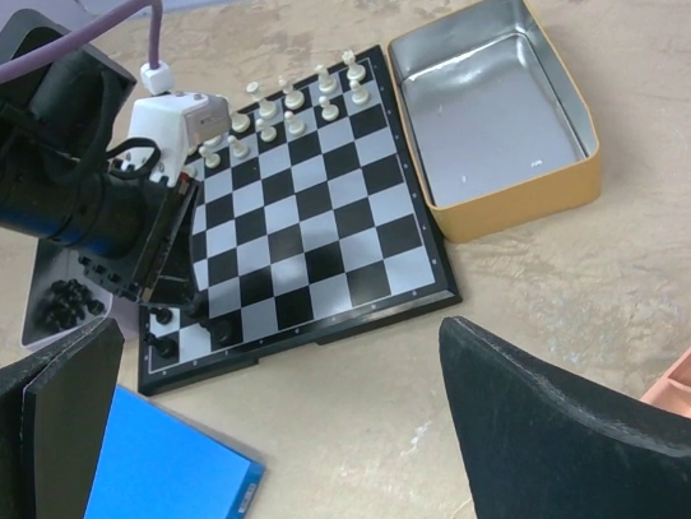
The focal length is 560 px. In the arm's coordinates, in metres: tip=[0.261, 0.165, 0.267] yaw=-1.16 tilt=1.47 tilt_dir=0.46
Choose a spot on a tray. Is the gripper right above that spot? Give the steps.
Tray: pixel (501, 134)
Going straight down, the gripper lands at: (473, 490)
Gap right in the image ~ 0.072 m
Gap up in the image ~ 0.261 m
Image right, in the arm's axes = (cos(yaw), sin(yaw)) = (cos(-1.16), sin(-1.16)) = (0.399, -0.917)
Image up, in the arm's axes = (-sin(yaw), cos(yaw)) = (0.917, 0.399)
Move = gap right * image right + gap up * image up = 0.072 * (0.399, -0.917) + 0.261 * (0.917, 0.399) = (0.268, 0.038) m
Goal = tip + move = (0.261, 0.165) + (0.268, 0.038) = (0.529, 0.203) m
Distance to move = sqrt(0.268**2 + 0.038**2) = 0.271 m
Lined up (within 0.02 m)? 0.271 >= 0.02, so no
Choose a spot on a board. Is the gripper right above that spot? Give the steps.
Board: pixel (320, 262)
Going straight down, the gripper lands at: (473, 490)
Gap right in the image ~ -0.085 m
Gap up in the image ~ 0.179 m
Image right, in the arm's axes = (cos(yaw), sin(yaw)) = (cos(-1.16), sin(-1.16)) = (0.399, -0.917)
Image up, in the arm's axes = (-sin(yaw), cos(yaw)) = (0.917, 0.399)
Move = gap right * image right + gap up * image up = -0.085 * (0.399, -0.917) + 0.179 * (0.917, 0.399) = (0.130, 0.149) m
Goal = tip + move = (0.261, 0.165) + (0.130, 0.149) = (0.391, 0.314) m
Distance to move = sqrt(0.130**2 + 0.149**2) = 0.198 m
Lined up (within 0.02 m)? 0.198 >= 0.02, so no
